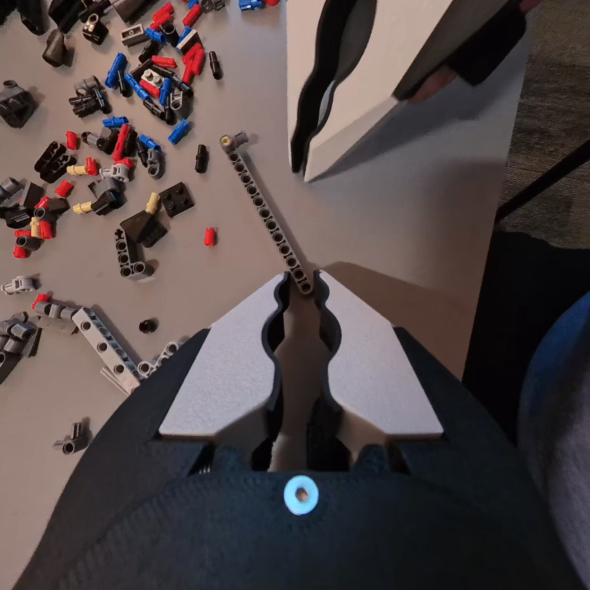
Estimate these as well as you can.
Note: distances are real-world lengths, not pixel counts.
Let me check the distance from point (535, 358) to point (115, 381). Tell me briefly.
Straight-line distance, point (535, 358) to point (115, 381): 27.1 cm.

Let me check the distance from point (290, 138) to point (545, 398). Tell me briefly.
Straight-line distance, point (290, 138) to point (545, 398): 20.5 cm.

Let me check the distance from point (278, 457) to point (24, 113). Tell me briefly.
Straight-line distance, point (278, 457) to point (24, 113): 27.1 cm.

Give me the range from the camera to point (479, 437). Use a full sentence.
The distance between the lens and point (479, 437) is 6.0 cm.

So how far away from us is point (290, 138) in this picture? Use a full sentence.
Point (290, 138) lies at roughly 14.3 cm from the camera.

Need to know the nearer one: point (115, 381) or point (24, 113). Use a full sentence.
Of point (115, 381) and point (24, 113), the shallower in depth is point (115, 381).

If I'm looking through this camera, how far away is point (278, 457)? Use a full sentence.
Seen from the camera, point (278, 457) lies at a depth of 14.1 cm.

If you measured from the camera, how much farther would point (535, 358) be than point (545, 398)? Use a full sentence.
Along the viewing axis, point (535, 358) lies beyond point (545, 398) by 3.3 cm.

